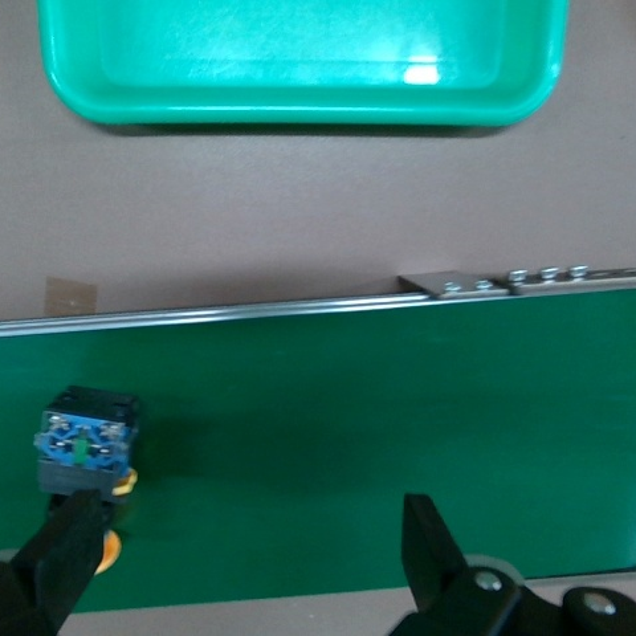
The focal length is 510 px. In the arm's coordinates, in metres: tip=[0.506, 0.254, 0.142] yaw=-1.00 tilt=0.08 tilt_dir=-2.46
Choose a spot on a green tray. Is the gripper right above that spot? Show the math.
Green tray: pixel (475, 62)
Spot straight below the gripper: (264, 418)
Offset right in the picture ≈ 0.113 m
Offset up in the picture ≈ 0.170 m
Picture right, in the arm's axes = (cos(yaw), sin(yaw)) = (cos(-1.00), sin(-1.00)) = (0.540, -0.841)
Picture up, in the arm's axes = (-sin(yaw), cos(yaw)) = (0.841, 0.540)
Move = offset right * picture right + offset up * picture up = 0.113 * (0.540, -0.841) + 0.170 * (0.841, 0.540) = (0.204, -0.003) m
New position = tip + move = (0.506, 0.254) + (0.204, -0.003) = (0.710, 0.251) m
Distance to move = sqrt(0.204^2 + (-0.003)^2) = 0.204 m
Lined up (within 0.02 m)? 0.204 >= 0.02, so no
